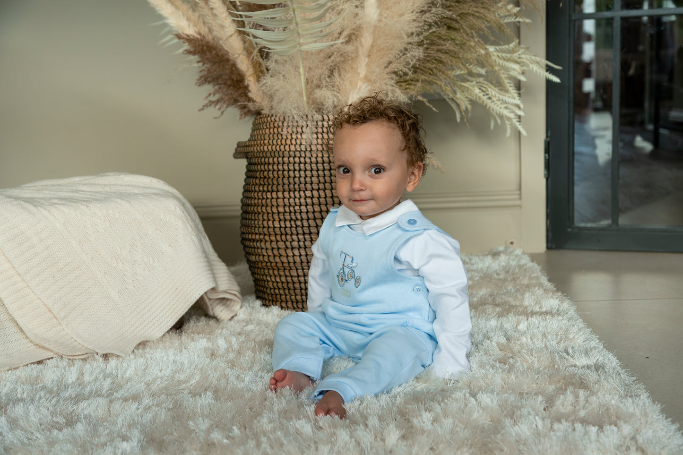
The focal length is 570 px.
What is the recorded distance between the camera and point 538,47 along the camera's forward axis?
1.86m

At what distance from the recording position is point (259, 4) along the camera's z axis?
4.12 feet

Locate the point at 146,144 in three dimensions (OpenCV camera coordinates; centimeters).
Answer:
(-69, -29, 204)

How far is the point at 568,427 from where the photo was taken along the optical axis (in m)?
0.71

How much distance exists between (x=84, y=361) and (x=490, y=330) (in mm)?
764

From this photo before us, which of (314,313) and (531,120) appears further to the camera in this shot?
(531,120)

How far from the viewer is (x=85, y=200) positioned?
3.87 ft

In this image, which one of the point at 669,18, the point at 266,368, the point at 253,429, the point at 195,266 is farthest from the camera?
the point at 669,18

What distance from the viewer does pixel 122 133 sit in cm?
204

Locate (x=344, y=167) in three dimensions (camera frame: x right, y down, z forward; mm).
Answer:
(5, -107, 1021)

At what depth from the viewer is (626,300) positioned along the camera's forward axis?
55.6 inches

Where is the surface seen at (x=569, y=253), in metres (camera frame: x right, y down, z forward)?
(0.76, 0.09, 1.92)

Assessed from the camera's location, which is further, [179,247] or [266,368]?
[179,247]

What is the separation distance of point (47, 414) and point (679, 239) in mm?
1846

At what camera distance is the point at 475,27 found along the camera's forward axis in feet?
4.53

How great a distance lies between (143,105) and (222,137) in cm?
29

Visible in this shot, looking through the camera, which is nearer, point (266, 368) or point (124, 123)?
point (266, 368)

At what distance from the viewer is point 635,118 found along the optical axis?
6.27 ft

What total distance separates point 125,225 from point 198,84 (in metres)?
0.45

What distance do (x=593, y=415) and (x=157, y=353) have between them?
74 centimetres

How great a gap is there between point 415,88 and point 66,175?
53.6 inches

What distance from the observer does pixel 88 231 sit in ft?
3.71

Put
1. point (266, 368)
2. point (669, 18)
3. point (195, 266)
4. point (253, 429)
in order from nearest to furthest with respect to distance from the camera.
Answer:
1. point (253, 429)
2. point (266, 368)
3. point (195, 266)
4. point (669, 18)
